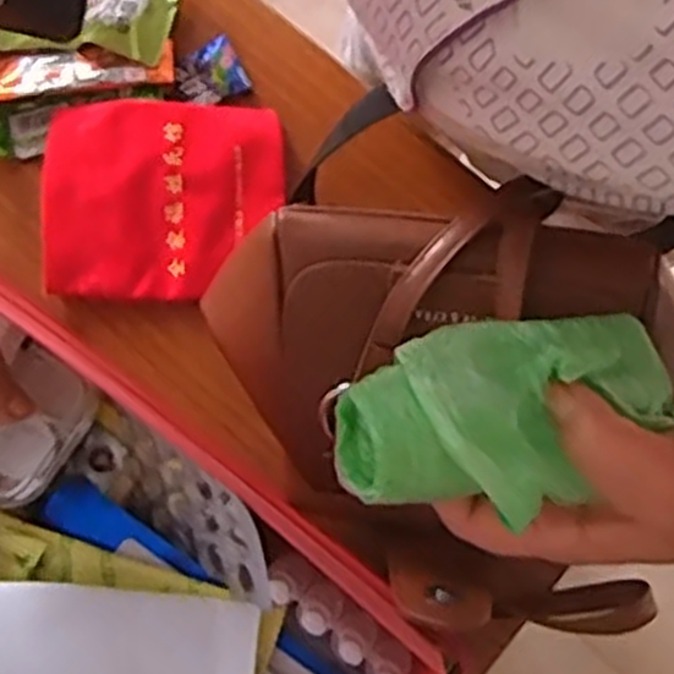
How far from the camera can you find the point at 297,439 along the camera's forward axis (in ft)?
1.375

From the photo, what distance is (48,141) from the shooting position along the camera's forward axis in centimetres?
48.8

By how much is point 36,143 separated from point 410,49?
0.825 ft

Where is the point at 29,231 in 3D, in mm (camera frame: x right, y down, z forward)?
(-155, -54, 491)

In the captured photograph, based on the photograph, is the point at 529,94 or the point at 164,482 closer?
the point at 529,94

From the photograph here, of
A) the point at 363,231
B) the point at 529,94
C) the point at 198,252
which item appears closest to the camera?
the point at 529,94

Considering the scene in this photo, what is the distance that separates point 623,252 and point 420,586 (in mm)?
164

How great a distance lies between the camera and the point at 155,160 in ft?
1.572

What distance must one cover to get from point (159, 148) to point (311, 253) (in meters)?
0.129

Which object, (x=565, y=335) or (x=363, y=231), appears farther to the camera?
(x=363, y=231)

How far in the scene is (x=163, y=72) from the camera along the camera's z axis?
1.594 feet

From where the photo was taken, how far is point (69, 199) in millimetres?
476

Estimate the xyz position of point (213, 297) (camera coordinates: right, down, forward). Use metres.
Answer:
(-0.054, -0.018, 0.428)

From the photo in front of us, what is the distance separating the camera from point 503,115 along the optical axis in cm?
31.7

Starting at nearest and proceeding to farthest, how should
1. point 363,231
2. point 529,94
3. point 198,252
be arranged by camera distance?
point 529,94 < point 363,231 < point 198,252

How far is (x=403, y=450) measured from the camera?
0.299m

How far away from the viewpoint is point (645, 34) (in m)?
0.233

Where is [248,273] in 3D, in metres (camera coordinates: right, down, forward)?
(-0.038, -0.028, 0.417)

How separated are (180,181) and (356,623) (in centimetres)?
22.6

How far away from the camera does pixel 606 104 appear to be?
271mm

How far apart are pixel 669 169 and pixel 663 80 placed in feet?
0.114

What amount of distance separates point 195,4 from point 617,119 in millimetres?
293
